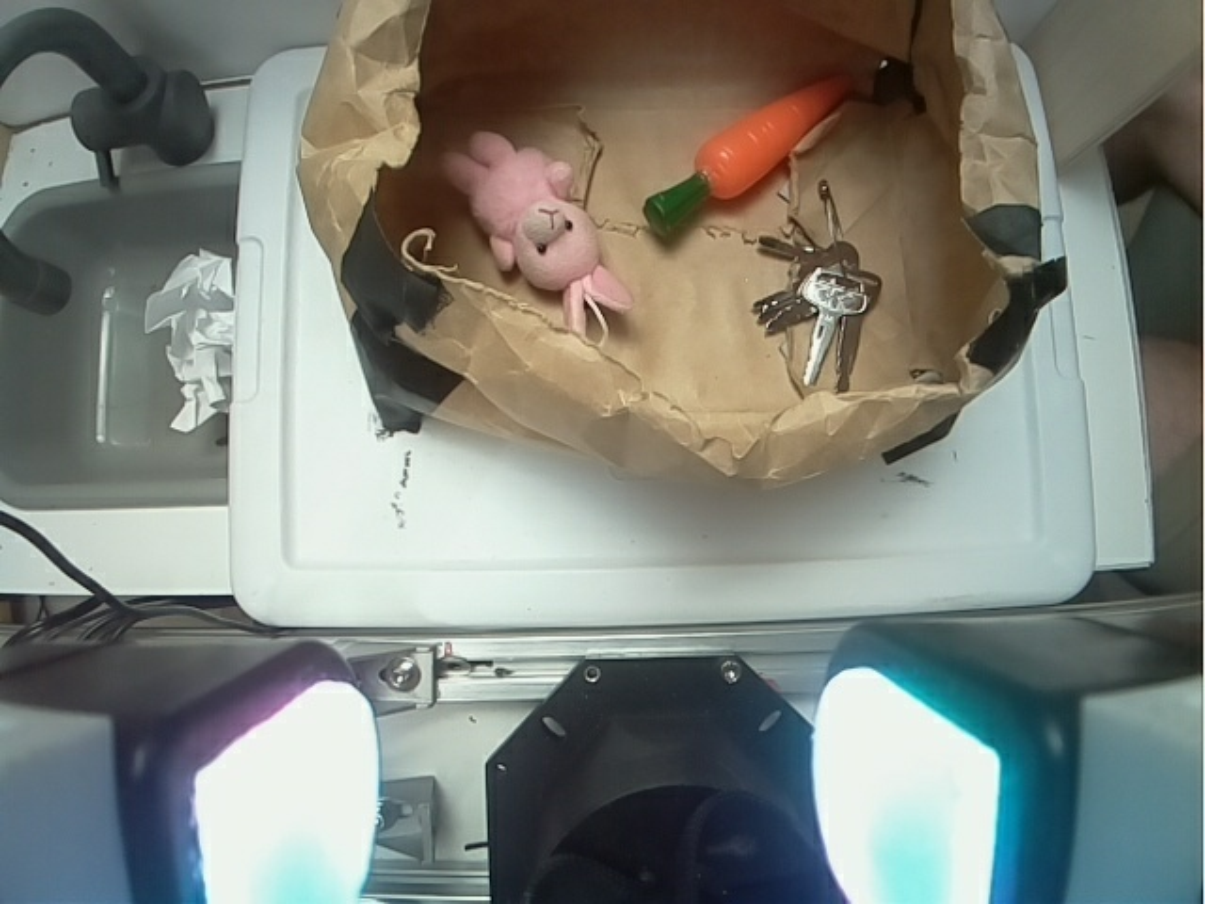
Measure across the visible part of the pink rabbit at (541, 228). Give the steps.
Actual size ≈ 8.9 cm
Edge pixels: (486, 133), (586, 306)
Size in the image = sqrt((586 - 486)^2 + (306 - 133)^2) = 200 px
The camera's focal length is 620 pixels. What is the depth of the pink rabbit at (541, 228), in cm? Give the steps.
Depth = focal length * actual size / size in the image = 620 * 8.9 / 200 = 27.6 cm
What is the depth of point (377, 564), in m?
0.29
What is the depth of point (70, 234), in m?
0.33
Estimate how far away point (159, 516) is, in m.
0.30
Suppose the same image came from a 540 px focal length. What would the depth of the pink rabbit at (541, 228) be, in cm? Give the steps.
Depth = focal length * actual size / size in the image = 540 * 8.9 / 200 = 24.0 cm
